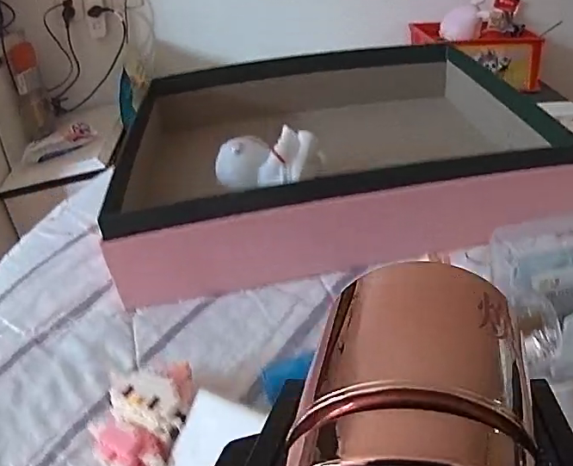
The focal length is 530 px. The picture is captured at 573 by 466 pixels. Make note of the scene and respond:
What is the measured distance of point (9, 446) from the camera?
0.217 m

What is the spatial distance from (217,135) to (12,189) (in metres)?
0.911

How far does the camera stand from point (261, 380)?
0.779 ft

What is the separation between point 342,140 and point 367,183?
0.527ft

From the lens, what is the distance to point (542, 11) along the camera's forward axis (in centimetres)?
139.9

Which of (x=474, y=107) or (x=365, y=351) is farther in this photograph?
(x=474, y=107)

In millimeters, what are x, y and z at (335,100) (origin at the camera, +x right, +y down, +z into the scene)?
(42, -123, 480)

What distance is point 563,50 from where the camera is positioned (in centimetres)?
147.2

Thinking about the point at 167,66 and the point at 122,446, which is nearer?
the point at 122,446

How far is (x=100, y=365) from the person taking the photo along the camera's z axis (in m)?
0.257

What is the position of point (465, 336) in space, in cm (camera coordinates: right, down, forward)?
(3.3, 1.9, 9.3)

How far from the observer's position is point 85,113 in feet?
4.535

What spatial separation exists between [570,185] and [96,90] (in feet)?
4.523

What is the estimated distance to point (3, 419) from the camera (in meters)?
0.231

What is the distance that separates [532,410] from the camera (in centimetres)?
9.2

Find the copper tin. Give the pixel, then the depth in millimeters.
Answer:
(423, 429), 75 millimeters

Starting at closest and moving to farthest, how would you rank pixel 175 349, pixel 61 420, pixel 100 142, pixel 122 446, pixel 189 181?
pixel 122 446 → pixel 61 420 → pixel 175 349 → pixel 189 181 → pixel 100 142

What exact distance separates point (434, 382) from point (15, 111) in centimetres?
143.6
